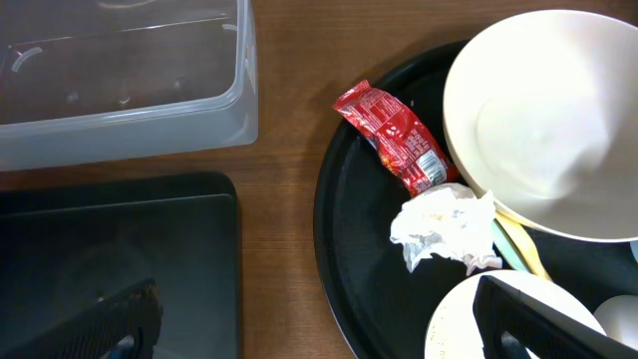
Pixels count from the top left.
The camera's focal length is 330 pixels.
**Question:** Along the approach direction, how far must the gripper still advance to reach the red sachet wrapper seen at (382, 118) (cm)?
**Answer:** 20.4 cm

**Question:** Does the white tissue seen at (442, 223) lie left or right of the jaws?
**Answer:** right

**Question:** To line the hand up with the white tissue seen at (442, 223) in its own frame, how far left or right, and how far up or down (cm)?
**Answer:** right by 9.4 cm and down by 6.8 cm

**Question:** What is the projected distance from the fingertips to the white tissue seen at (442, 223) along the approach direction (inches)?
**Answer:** 5.4 in

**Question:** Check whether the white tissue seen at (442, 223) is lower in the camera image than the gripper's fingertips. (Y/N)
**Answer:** N

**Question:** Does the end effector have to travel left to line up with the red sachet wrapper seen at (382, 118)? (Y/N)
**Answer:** N

